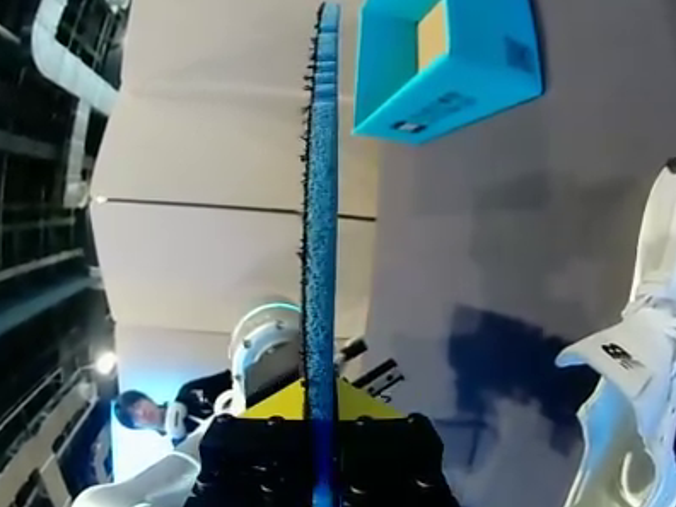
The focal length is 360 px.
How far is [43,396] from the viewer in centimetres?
385.5

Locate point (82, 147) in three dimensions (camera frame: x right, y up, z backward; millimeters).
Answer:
(-4237, 1765, -4701)

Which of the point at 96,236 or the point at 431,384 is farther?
the point at 96,236

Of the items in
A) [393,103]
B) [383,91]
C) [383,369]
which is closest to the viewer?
[383,369]

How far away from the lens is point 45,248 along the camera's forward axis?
14.116 feet

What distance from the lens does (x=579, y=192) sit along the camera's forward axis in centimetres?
31.3

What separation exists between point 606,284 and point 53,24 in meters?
6.113

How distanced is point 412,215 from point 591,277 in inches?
17.91

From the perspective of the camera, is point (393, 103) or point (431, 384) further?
point (431, 384)

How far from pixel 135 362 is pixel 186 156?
1.239m

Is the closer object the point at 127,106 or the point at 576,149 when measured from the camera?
the point at 576,149

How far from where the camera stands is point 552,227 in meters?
0.354

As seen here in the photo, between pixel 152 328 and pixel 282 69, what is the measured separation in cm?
159.9

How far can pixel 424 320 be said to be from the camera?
0.642 meters

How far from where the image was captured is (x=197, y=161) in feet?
5.136

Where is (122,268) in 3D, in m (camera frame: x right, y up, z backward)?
(-1.101, -0.082, -1.600)

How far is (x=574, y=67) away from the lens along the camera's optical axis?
298 mm

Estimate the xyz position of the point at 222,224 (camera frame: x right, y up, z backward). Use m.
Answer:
(-0.536, 0.135, -1.610)

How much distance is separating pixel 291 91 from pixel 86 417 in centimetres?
648.6

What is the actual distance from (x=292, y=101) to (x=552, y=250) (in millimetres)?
1638

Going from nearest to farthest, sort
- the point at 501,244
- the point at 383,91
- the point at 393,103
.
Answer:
the point at 501,244, the point at 393,103, the point at 383,91

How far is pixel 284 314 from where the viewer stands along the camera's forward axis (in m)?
0.346

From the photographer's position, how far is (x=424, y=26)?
646mm
